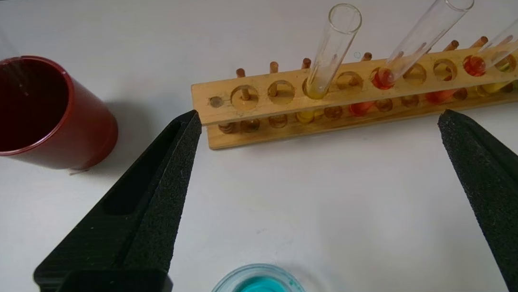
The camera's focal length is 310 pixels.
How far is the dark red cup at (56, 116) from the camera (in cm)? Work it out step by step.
Actual size ≈ 9.3 cm
Edge pixels: (56, 63), (56, 168)
Size in pixels = 168 - 63 = 105 px
Depth = focal length * actual size / size in pixels = 310 * 9.3 / 105 = 27.5 cm
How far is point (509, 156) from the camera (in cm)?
9.0
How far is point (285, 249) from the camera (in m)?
0.302
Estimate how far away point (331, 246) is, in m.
0.306
